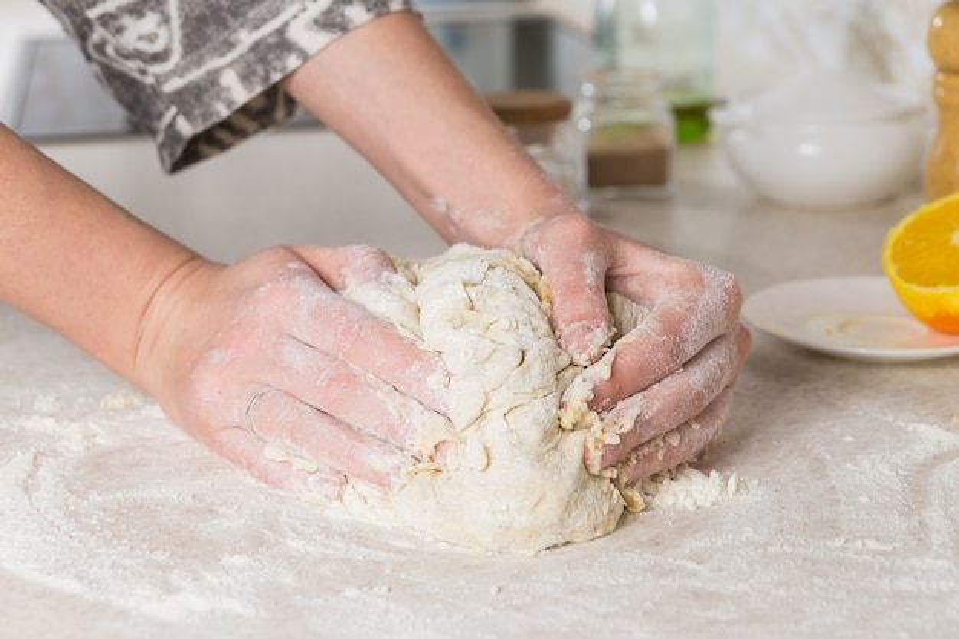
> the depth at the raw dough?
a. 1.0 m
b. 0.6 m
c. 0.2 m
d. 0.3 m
a
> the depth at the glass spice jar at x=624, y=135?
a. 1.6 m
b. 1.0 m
a
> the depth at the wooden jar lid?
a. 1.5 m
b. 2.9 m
a
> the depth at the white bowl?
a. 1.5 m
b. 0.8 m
a
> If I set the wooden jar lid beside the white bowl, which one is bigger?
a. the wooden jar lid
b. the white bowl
b
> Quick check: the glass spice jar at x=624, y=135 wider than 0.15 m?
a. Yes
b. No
b
